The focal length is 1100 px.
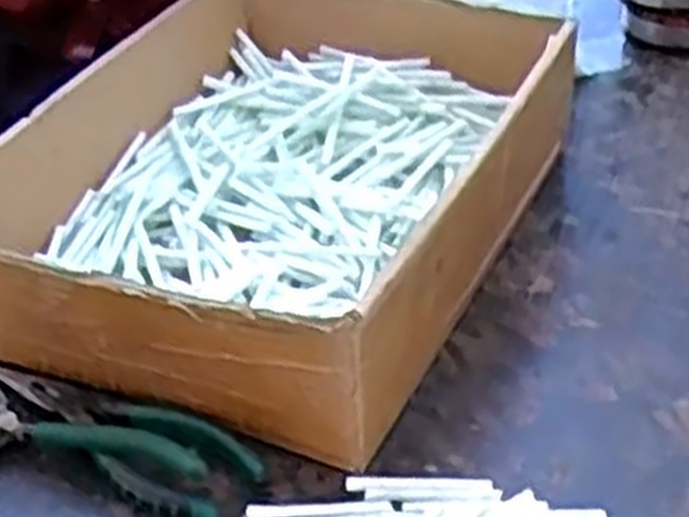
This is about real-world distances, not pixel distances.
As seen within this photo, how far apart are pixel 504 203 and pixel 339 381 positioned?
182 mm

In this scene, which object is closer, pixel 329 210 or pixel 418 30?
pixel 329 210

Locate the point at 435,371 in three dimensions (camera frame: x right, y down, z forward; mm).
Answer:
(45, 56, 542)

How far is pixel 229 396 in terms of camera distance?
49.4 centimetres

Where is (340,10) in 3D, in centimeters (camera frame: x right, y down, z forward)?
(-0.2, -16.3, 73.3)

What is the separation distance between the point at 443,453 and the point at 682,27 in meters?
0.427

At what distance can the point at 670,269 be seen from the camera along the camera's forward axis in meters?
0.599

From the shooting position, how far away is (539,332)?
1.844ft

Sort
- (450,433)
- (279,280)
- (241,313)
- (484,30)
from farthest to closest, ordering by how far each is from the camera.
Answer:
(484,30) → (279,280) → (450,433) → (241,313)

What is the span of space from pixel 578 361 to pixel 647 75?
310 mm

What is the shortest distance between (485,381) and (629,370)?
70mm

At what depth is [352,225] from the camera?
615mm

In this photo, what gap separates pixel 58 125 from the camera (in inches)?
23.38

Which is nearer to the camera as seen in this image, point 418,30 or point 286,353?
point 286,353

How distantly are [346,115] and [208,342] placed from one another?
0.828ft

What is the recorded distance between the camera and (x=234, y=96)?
707mm

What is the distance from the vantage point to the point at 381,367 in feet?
1.567

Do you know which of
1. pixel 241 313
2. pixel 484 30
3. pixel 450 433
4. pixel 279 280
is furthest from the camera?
pixel 484 30

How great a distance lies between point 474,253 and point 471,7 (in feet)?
0.633

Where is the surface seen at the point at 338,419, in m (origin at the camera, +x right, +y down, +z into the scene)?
(-0.003, 0.069, 0.469)

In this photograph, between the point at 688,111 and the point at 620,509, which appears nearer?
the point at 620,509

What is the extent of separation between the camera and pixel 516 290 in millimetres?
592

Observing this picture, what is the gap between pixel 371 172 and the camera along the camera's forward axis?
2.135ft
